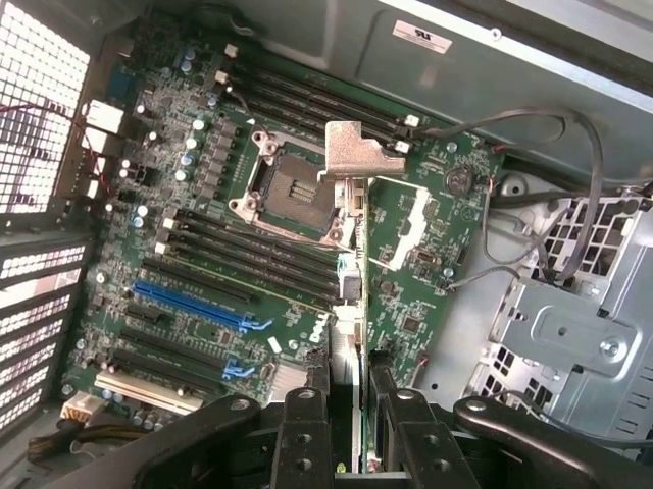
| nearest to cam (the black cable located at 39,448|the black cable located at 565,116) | The black cable located at 565,116. |
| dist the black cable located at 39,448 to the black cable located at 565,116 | 15.5 in. |
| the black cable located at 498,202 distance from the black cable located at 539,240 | 1.8 in. |
